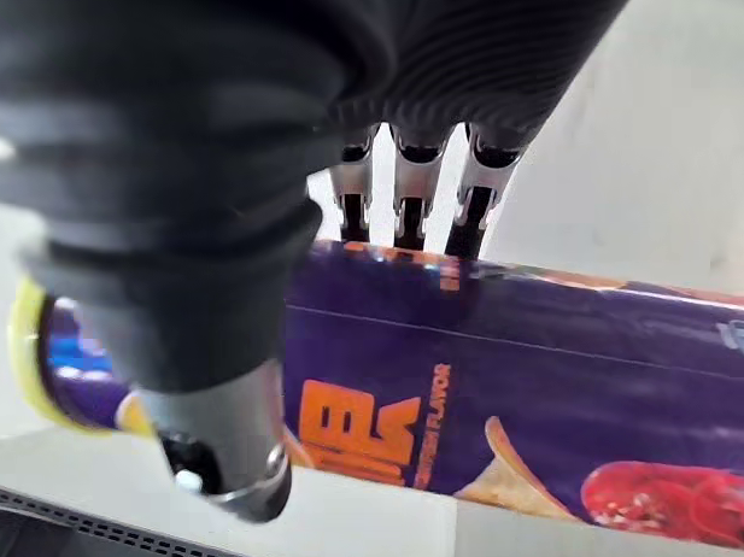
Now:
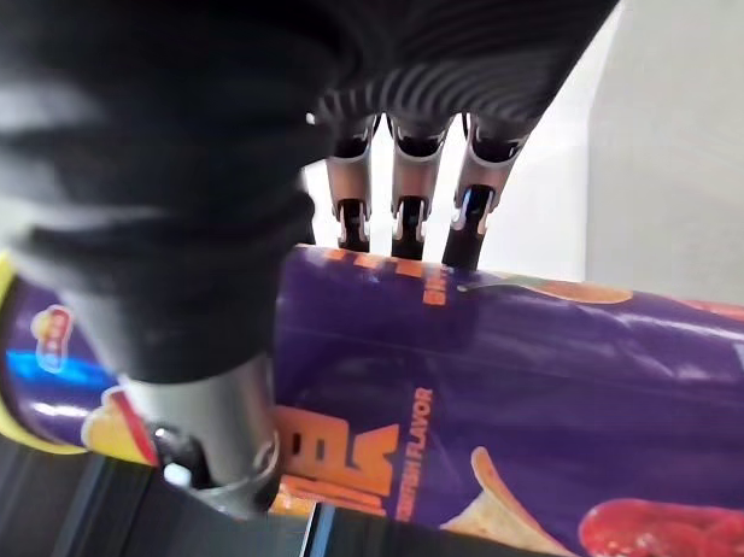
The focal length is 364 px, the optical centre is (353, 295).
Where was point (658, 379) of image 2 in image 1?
moved
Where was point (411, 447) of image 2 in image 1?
moved
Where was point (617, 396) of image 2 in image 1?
moved
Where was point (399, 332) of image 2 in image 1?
moved
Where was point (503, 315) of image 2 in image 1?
moved
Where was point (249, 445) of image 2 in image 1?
on the gripper
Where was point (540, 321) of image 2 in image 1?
moved
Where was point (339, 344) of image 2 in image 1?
moved
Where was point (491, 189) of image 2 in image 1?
on the gripper
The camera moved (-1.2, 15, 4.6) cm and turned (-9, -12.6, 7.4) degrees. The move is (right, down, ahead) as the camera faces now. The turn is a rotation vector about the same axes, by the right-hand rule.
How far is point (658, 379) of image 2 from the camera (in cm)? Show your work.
In image 1: it moved, so can't triangulate
Depth by eye ≈ 8.7 cm
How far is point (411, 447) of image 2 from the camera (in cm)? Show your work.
In image 1: it moved, so can't triangulate
Depth by eye ≈ 9.1 cm
